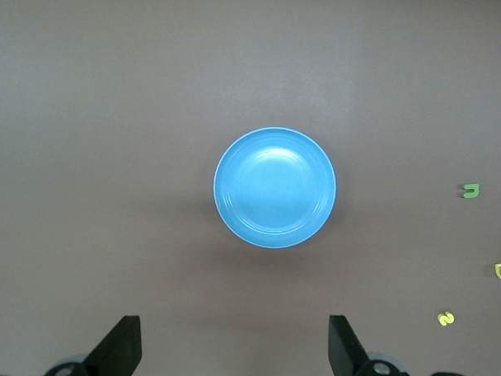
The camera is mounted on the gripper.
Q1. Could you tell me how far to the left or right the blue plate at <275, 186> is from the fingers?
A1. Around 43 mm right.

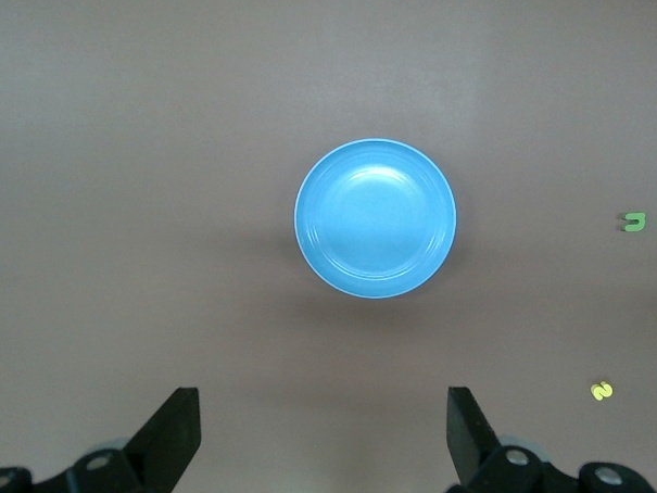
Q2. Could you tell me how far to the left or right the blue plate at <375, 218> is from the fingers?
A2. Around 40 mm right.

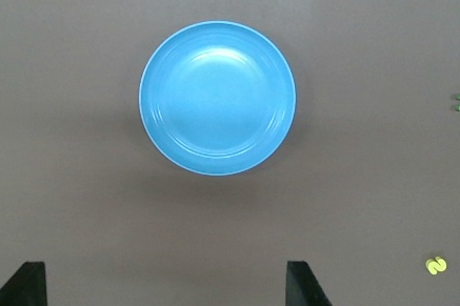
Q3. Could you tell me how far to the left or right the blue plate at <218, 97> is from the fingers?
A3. Around 43 mm right.

